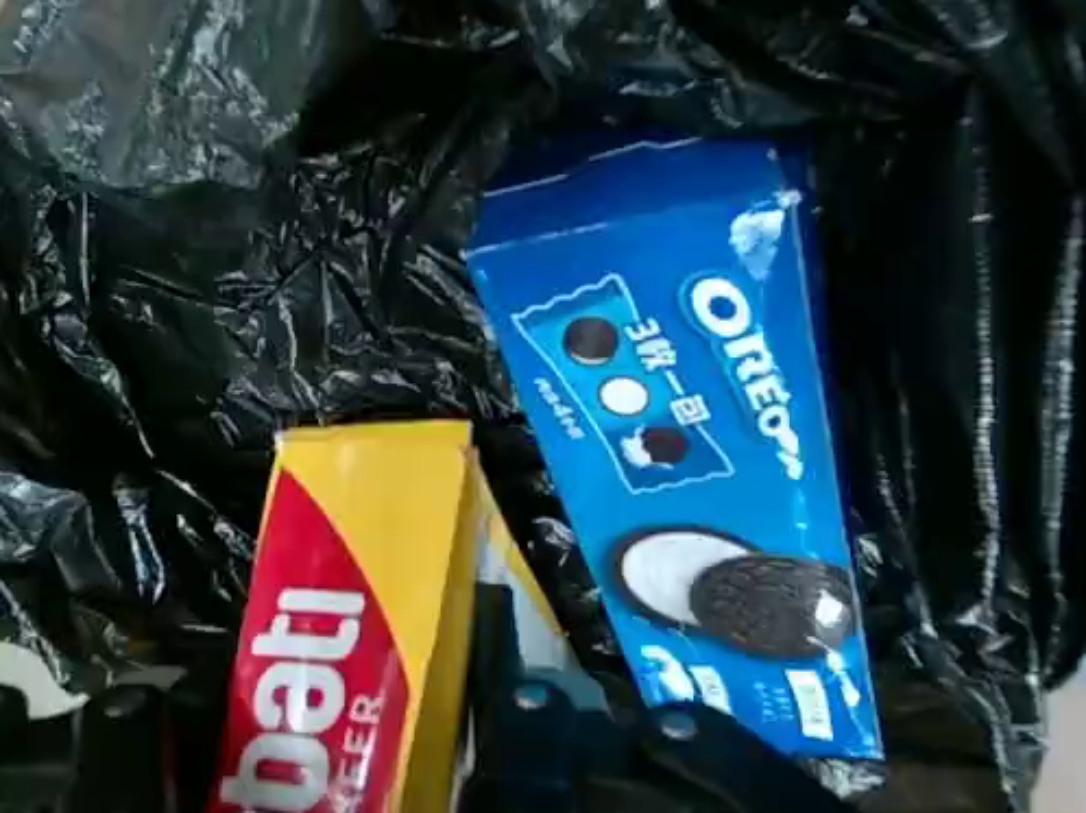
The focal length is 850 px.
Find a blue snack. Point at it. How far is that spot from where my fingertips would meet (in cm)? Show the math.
Where the fingertips would meet: at (390, 626), depth: about 15.6 cm
Blue snack: at (696, 430), depth: about 17.3 cm
Ahead = object depth - fingertip depth = 17.3 - 15.6 = 1.7 cm
Right of the fingertips: about 6.2 cm
Down from the fingertips: about -3.5 cm
Distance = sqrt(ahead^2 + right^2 + down^2) = sqrt(1.7^2 + 6.2^2 + (-3.5)^2) = 7.3 cm
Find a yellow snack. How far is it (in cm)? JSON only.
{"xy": [332, 668], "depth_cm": 11.0}
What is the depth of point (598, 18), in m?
0.129
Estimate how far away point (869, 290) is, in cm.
16.9
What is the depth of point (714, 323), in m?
0.157
